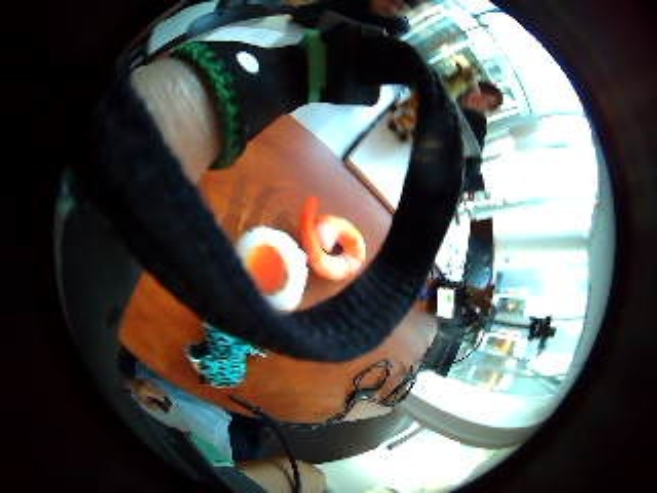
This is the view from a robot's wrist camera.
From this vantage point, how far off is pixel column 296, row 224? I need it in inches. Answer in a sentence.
Relative to the camera, pixel column 296, row 224 sits at a depth of 10.6 inches.

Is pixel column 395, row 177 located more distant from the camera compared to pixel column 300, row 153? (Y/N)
Y

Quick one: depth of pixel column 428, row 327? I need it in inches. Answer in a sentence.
From the viewpoint of this photo, pixel column 428, row 327 is 19.4 inches away.

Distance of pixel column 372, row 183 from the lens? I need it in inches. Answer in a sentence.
Seen from the camera, pixel column 372, row 183 lies at a depth of 13.7 inches.

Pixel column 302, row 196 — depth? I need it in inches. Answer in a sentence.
The image puts pixel column 302, row 196 at a depth of 10.9 inches.

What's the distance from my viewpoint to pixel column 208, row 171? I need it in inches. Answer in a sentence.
The z-distance from the camera to pixel column 208, row 171 is 7.7 inches.

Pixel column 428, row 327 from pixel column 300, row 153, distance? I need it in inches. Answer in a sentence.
The distance separating pixel column 428, row 327 and pixel column 300, row 153 is roughly 28.2 inches.

